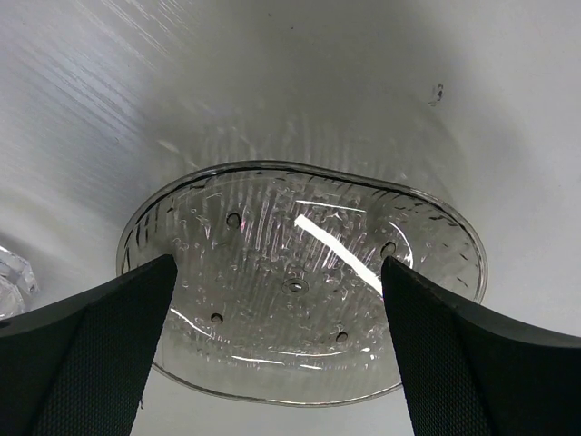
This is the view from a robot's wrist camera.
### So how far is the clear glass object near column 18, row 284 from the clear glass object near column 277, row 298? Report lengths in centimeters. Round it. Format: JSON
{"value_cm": 11}

